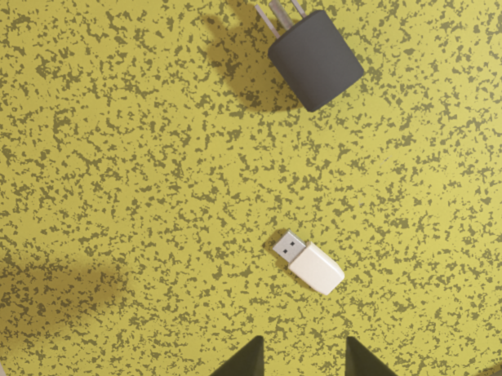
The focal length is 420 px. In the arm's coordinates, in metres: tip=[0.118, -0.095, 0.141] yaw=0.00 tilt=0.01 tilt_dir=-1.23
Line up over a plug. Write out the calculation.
Plug: pixel (309, 263)
Spot straight below the gripper: (305, 250)
Gap right in the picture ≈ 0.002 m
Gap up in the picture ≈ -0.007 m
Picture right, in the arm's axes = (cos(yaw), sin(yaw)) = (cos(0.00), sin(0.00)) = (1.000, 0.000)
Picture up, in the arm's axes = (-sin(yaw), cos(yaw)) = (0.000, 1.000)
Move = gap right × picture right + gap up × picture up = 0.002 × (1.000, 0.000) + (-0.007) × (0.000, 1.000) = (0.002, -0.007) m
Target = tip + move = (0.118, -0.095) + (0.002, -0.007) = (0.120, -0.102) m
Distance to move = √(0.002² + (-0.007)²) = 0.007 m
Lined up already (within 0.02 m)? 0.007 < 0.02, so yes
